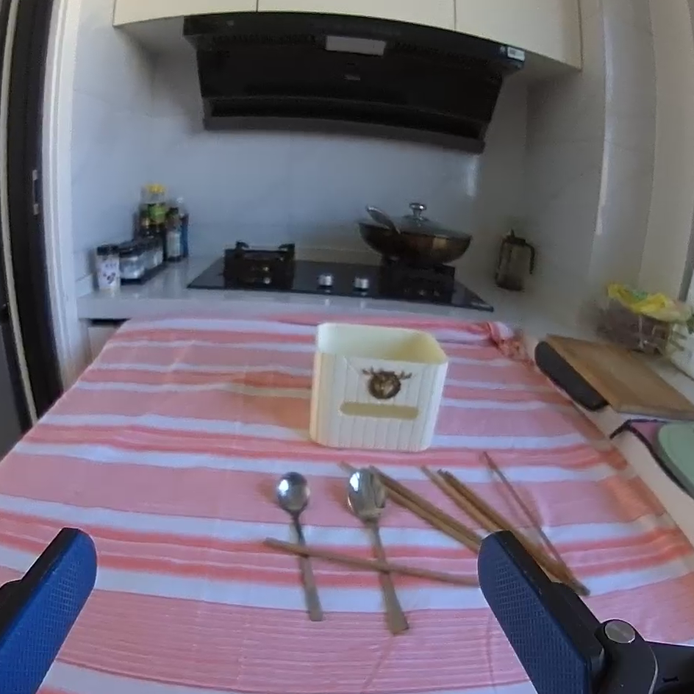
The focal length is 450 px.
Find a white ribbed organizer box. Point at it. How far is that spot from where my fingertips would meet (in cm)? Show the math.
Where the fingertips would meet: pixel (284, 522), depth ≈ 13.1 cm
White ribbed organizer box: pixel (377, 377), depth ≈ 51.9 cm
Ahead = object depth - fingertip depth = 51.9 - 13.1 = 38.8 cm
Right of the fingertips ≈ 10.7 cm
Down from the fingertips ≈ -6.6 cm
Straight-line distance = sqrt(ahead^2 + right^2 + down^2) = sqrt(38.8^2 + 10.7^2 + (-6.6)^2) = 40.8 cm
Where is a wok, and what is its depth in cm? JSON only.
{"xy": [414, 241], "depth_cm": 104.3}
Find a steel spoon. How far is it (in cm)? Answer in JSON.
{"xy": [291, 489], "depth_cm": 46.5}
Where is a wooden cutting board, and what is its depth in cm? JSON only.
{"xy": [618, 373], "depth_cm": 65.6}
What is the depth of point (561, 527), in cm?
43.4
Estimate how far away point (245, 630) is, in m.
0.327
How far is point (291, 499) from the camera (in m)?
0.461
